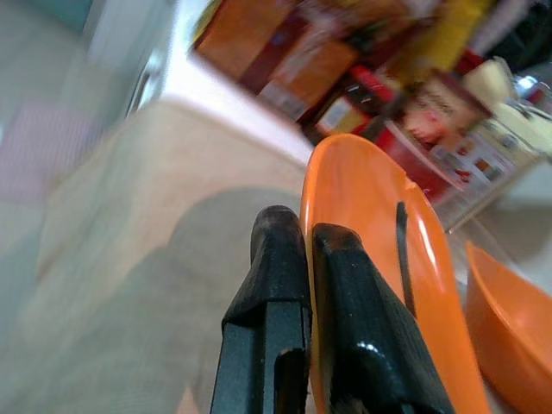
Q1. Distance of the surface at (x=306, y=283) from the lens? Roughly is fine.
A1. 7 centimeters

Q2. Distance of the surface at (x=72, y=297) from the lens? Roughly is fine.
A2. 17 centimeters

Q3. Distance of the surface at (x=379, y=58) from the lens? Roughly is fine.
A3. 45 centimeters

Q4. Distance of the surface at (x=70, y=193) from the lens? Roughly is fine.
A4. 30 centimeters

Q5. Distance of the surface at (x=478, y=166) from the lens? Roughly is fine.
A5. 51 centimeters

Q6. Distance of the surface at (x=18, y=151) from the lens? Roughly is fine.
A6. 111 centimeters

